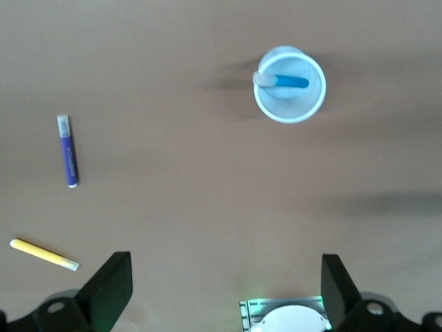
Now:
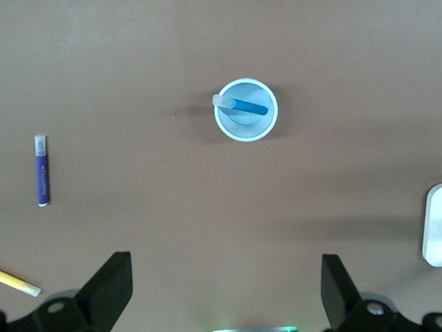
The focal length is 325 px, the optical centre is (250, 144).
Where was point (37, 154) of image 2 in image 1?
[61, 135]
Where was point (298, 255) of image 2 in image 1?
[336, 230]
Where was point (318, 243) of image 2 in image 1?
[357, 218]
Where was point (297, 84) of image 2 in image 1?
[343, 51]
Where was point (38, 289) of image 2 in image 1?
[77, 264]
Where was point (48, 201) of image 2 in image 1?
[78, 182]
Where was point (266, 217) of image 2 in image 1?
[303, 193]
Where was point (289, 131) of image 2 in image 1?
[331, 105]
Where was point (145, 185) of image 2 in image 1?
[177, 164]
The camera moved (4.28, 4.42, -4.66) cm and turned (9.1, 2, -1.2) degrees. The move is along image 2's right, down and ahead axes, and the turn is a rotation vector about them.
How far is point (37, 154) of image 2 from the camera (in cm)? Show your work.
In image 1: (61, 135)
Lens distortion: small
Corrected for the turn = (61, 135) rotated by (-9.1, -2, 1.2) degrees = (44, 183)
Disparity in y = 183 - 154 = 29 px
Pixels from centre = 183 - 144 = 39 px
Depth = (focal length * move down - pixels from centre * move ahead) / disparity = (325 * 4.42 - 39 * (-4.66)) / 29 = (1436.5 - (-181.74)) / 29 = 1618.24 / 29 = 55.8 cm
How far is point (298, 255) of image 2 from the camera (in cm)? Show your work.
In image 1: (336, 230)
Lens distortion: small
Corrected for the turn = (336, 230) rotated by (-9.1, -2, 1.2) degrees = (326, 289)
Disparity in y = 289 - 255 = 34 px
Pixels from centre = 289 - 144 = 145 px
Depth = (focal length * move down - pixels from centre * move ahead) / disparity = (325 * 4.42 - 145 * (-4.66)) / 34 = (1436.5 - (-675.7)) / 34 = 2112.2 / 34 = 62.1 cm
